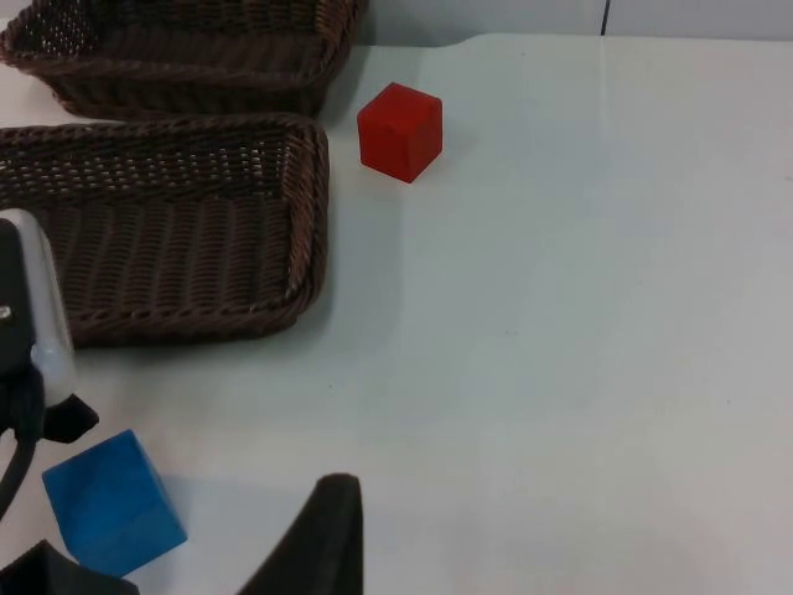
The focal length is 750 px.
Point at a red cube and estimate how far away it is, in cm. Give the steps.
Pixel: (399, 130)
Edges: (357, 114), (441, 148)
Span in pixels = √((441 - 357)² + (148 - 114)²) = 91 px
Actual span ≈ 7.4 cm
Distance from the camera = focal length × actual span / span in pixels = 750 × 7.4 / 91 = 61.0 cm
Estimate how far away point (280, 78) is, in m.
0.578
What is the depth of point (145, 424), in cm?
46.0
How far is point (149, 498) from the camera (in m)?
0.376
